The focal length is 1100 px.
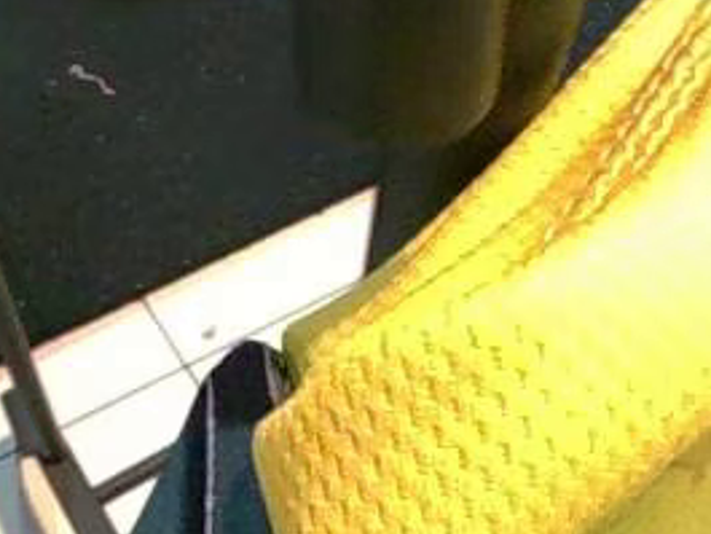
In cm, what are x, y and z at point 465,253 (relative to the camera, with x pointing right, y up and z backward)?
(0.7, 0.1, -7.6)

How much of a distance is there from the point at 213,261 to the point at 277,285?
2.51 inches

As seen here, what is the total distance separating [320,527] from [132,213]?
0.970 meters

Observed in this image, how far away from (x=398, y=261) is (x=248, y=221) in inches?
37.13

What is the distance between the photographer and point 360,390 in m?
0.066

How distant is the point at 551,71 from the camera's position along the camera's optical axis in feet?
0.273

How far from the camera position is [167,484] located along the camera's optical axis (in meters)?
0.080

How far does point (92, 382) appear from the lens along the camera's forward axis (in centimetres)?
91.6

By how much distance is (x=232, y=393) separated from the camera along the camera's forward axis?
0.083 metres

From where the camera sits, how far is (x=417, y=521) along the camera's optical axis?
6.4 cm

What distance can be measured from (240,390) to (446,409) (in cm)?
2.4

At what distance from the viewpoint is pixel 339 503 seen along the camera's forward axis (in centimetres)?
6.6

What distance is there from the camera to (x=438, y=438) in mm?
64

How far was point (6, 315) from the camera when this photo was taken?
60.4 cm

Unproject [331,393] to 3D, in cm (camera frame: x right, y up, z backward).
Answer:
(-0.2, -0.8, -6.7)

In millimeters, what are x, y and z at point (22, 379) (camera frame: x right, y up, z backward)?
(-209, -72, -662)
